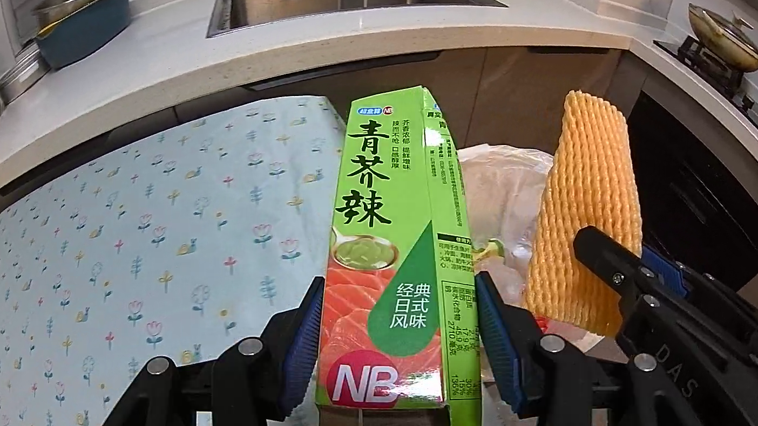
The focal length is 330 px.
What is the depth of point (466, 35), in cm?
47.2
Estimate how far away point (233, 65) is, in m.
0.355
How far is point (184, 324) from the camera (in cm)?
19.7
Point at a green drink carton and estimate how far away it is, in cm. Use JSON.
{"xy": [399, 386], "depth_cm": 8.6}
